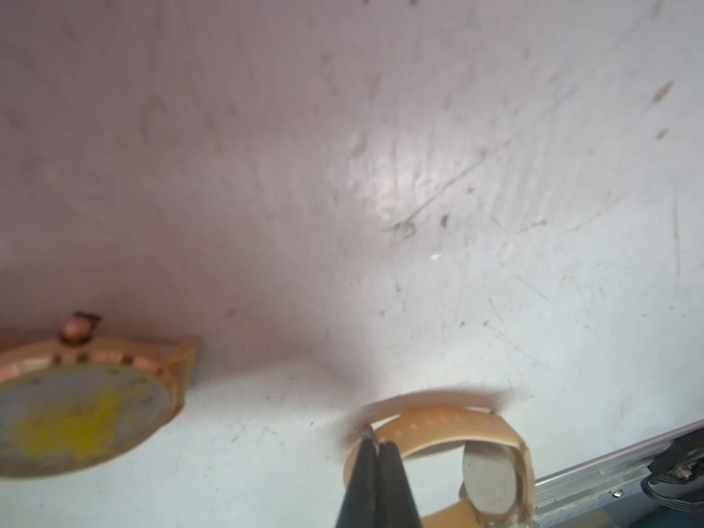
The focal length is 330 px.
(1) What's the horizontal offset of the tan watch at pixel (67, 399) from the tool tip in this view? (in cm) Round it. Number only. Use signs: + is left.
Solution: 5
